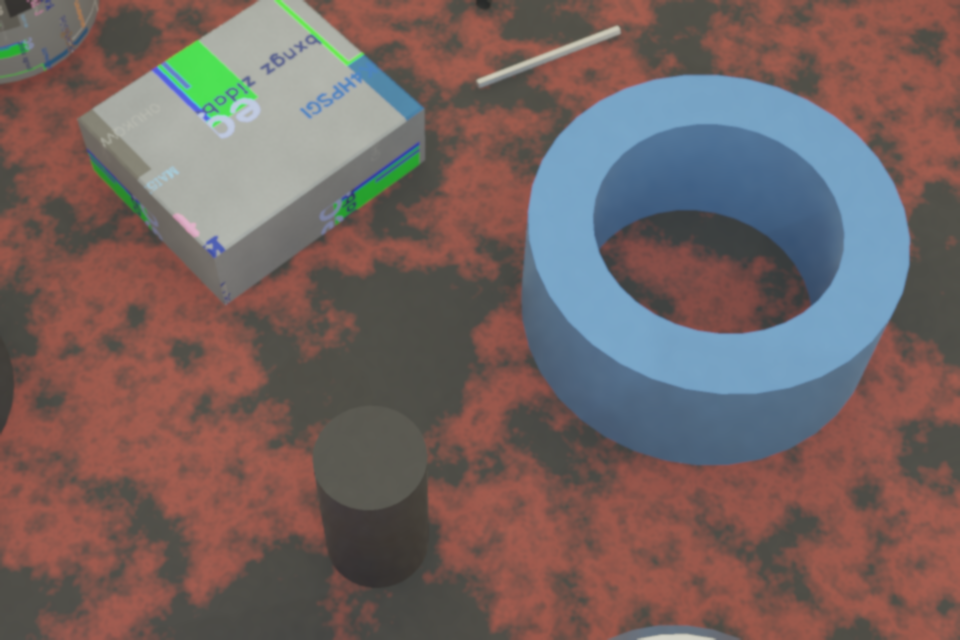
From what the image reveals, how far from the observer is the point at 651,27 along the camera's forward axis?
0.575 m

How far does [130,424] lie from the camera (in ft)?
1.609

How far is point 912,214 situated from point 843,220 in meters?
0.071

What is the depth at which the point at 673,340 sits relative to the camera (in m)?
0.454

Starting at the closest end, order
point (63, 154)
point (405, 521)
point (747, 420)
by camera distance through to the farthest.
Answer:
1. point (405, 521)
2. point (747, 420)
3. point (63, 154)

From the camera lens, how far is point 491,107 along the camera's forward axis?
1.822 ft

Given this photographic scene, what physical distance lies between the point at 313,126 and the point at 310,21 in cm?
4.4

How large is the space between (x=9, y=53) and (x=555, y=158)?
0.195m

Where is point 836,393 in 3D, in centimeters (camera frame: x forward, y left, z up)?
(47.3, -10.7, -2.2)

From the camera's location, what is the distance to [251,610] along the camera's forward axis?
0.461 m

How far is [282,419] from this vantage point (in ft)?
1.615

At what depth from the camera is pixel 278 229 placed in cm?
50.3

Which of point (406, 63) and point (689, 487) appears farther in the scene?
point (406, 63)

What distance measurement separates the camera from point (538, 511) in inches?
18.84

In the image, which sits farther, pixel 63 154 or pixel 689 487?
pixel 63 154

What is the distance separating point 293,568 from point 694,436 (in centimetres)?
12.6

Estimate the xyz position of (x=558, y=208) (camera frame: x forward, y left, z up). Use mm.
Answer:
(476, -24, 34)
